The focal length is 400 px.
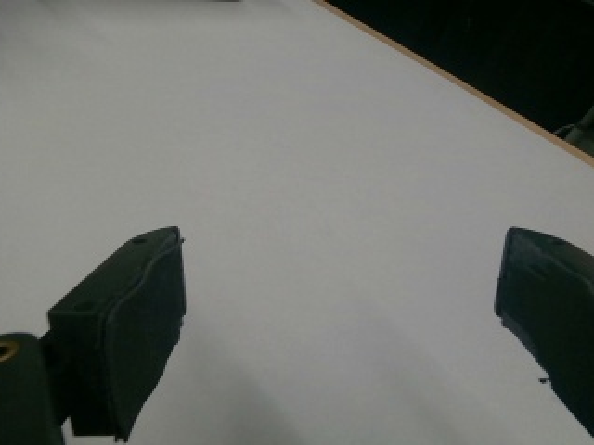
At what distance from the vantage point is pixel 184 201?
19.7cm

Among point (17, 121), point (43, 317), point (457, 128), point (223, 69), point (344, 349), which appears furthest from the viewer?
point (457, 128)

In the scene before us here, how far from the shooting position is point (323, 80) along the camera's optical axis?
1.154 ft

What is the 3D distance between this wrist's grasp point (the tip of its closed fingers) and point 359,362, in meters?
0.067

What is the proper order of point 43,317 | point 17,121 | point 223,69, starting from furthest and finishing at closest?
point 223,69, point 17,121, point 43,317

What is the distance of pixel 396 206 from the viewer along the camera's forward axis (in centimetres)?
24.0

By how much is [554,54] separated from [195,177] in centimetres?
167.8

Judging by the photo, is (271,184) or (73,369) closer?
(73,369)

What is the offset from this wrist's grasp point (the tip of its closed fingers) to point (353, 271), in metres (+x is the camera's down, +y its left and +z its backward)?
(0.017, -0.016, -0.080)

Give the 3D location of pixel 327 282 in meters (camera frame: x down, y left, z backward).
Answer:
(0.027, -0.014, -0.183)

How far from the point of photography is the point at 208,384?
0.446 ft

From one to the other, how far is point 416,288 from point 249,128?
14.4 centimetres

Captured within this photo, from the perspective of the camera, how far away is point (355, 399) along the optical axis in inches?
5.73

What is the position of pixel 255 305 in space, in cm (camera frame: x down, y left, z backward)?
(3.3, 1.7, -16.4)

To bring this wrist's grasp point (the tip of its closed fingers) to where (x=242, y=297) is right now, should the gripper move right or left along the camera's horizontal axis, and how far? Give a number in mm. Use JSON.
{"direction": "left", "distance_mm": 33}

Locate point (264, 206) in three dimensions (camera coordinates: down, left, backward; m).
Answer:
(-0.008, 0.017, -0.209)

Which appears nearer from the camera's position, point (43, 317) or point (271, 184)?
point (43, 317)

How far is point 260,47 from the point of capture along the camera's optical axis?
1.213 ft

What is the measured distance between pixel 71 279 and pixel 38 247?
0.80 inches

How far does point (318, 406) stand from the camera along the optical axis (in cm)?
14.0

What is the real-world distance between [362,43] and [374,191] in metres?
0.289

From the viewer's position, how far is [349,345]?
0.530 feet

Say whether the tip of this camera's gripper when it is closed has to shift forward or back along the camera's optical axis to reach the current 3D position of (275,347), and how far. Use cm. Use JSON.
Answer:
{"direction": "forward", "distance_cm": 4.0}

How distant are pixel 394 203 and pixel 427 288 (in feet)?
0.209

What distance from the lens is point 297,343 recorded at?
0.512ft

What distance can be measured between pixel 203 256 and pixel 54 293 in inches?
2.21

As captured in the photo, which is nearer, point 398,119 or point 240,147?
point 240,147
